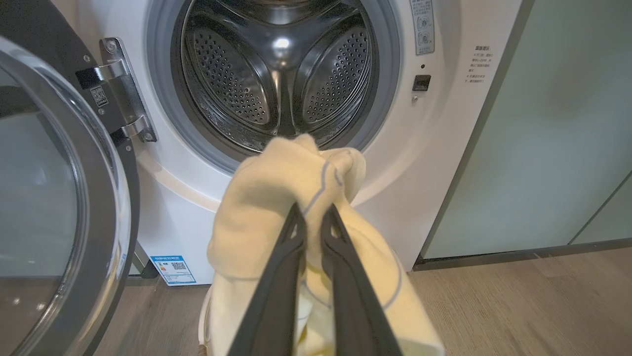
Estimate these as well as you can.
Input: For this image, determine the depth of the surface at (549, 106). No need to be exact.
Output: 36 cm
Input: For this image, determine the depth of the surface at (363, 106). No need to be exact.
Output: 39 cm
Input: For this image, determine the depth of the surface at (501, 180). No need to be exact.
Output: 45 cm
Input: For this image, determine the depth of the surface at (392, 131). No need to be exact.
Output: 39 cm
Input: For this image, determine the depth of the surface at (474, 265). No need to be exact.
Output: 67 cm
